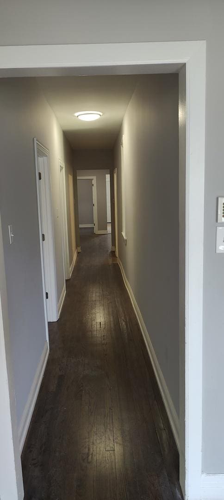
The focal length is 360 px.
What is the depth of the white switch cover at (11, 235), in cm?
203.7
